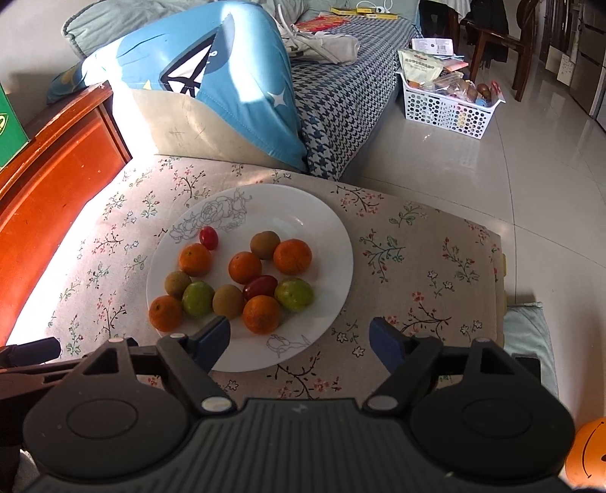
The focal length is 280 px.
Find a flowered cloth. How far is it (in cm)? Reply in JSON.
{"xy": [428, 269], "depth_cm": 25.2}
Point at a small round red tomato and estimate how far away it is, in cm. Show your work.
Position in the image: (209, 238)
Edges: (208, 226), (208, 250)
Size in the image = 250 - 226 = 24 px
Real size ≈ 2.4 cm
Distance from the camera = focal length * real size / size in the image = 280 * 2.4 / 24 = 28.0 cm
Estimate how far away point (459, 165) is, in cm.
85.1
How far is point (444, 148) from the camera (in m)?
0.915
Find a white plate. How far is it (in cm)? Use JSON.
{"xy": [245, 211], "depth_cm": 30.7}
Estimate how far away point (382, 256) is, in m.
0.265
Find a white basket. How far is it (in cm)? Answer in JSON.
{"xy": [445, 112], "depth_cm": 89.8}
